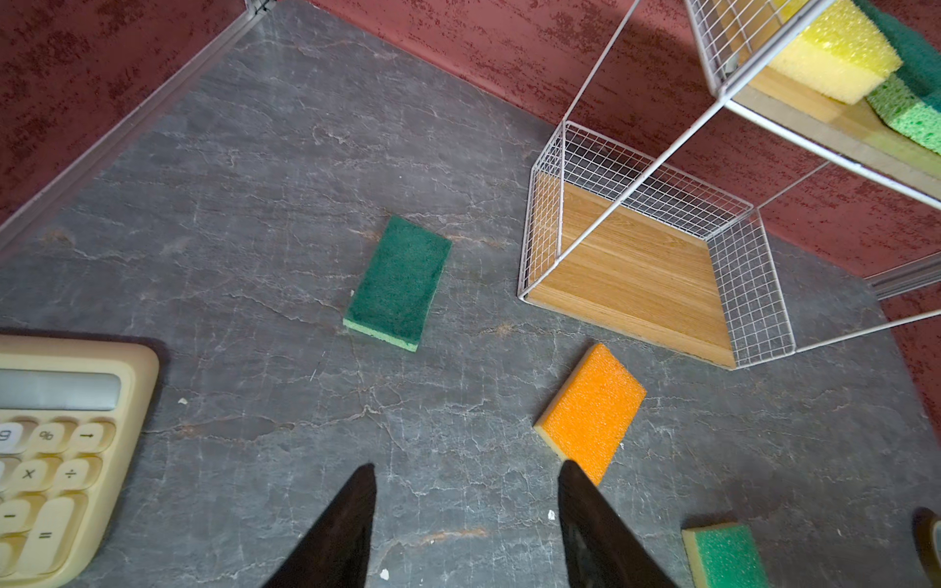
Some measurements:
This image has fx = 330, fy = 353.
If you slide a card upward over the picture from the bottom, which of the cream calculator @ (76,388) or the bright green sponge @ (720,546) disappears sooner?
=> the bright green sponge
If someone meant to list the bright green sponge @ (720,546) and the cream calculator @ (76,388) from right to left but mistakenly went left to right, which would they name first, the bright green sponge @ (720,546) or the cream calculator @ (76,388)?
=> the cream calculator
Using screen coordinates where y increases downward, is the dy needed to move a cursor from the dark green sponge @ (387,313) to the bright green sponge @ (720,546) negative or positive?
=> positive
If the bright green sponge @ (720,546) and the dark green sponge @ (387,313) swapped places, which way would the dark green sponge @ (387,313) have to move across the image, right or left?
=> right
Were the photo reflected across its horizontal midline, where would the cream calculator @ (76,388) end up, left or right?
=> left
Between the dark green sponge @ (387,313) and the orange sponge @ (586,419), which would min() with key set to pixel x return, the orange sponge @ (586,419) or the dark green sponge @ (387,313)?
=> the dark green sponge
